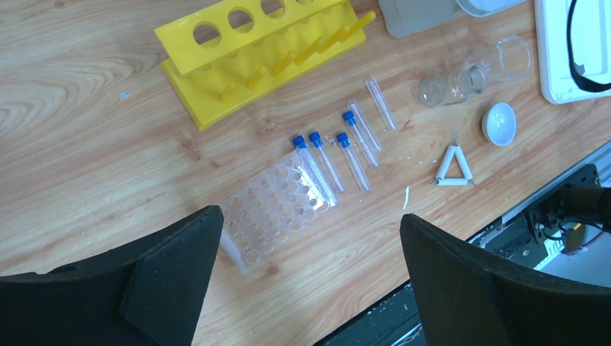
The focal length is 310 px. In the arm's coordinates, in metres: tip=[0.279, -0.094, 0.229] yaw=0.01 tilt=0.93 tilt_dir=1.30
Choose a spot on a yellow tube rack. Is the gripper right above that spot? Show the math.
Yellow tube rack: pixel (223, 72)
Going straight down, the gripper lands at: (245, 193)
Error right in the picture ≈ -0.028 m
Error up in the picture ≈ 0.128 m
Picture right, in the arm's axes = (cos(yaw), sin(yaw)) = (cos(0.01), sin(0.01)) = (1.000, 0.010)
Picture up, in the arm's axes = (-sin(yaw), cos(yaw)) = (-0.010, 1.000)
Move = error right × picture right + error up × picture up = -0.028 × (1.000, 0.010) + 0.128 × (-0.010, 1.000) = (-0.029, 0.128) m
New position = tip + move = (0.279, -0.094) + (-0.029, 0.128) = (0.250, 0.034) m
Distance to move = √((-0.029)² + 0.128²) = 0.131 m
Lined up (within 0.02 m)? 0.131 ≥ 0.02, so no
